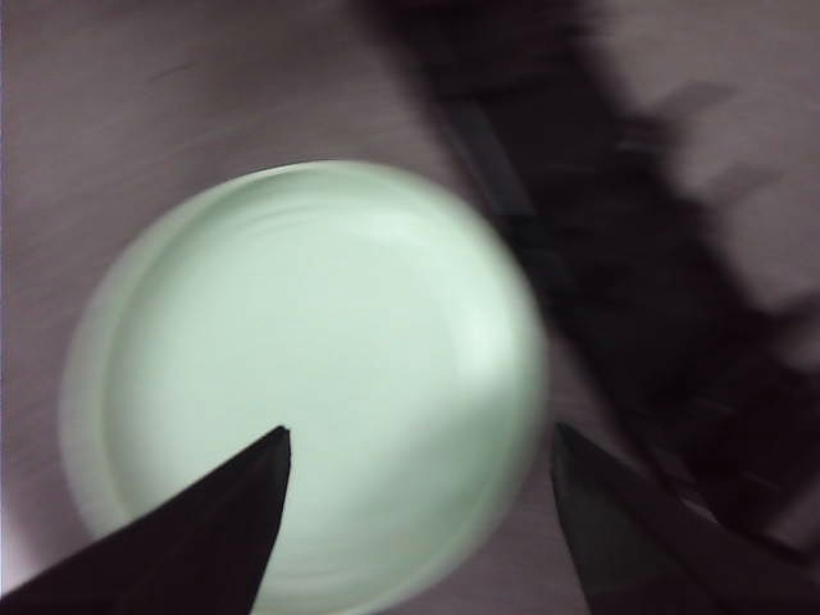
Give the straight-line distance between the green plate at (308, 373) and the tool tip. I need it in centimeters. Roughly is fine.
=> 17 cm
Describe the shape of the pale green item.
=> It is round.
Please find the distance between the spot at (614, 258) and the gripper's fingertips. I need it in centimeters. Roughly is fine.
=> 23 cm
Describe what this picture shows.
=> A blurry view of a pale green round plate on a greyish-brown surface, with a long dark object beside it and two dark gripper fingers at the bottom edge.
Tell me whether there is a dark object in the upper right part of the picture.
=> Yes, there is.
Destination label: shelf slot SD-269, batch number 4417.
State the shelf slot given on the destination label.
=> The shelf slot is SD-269.
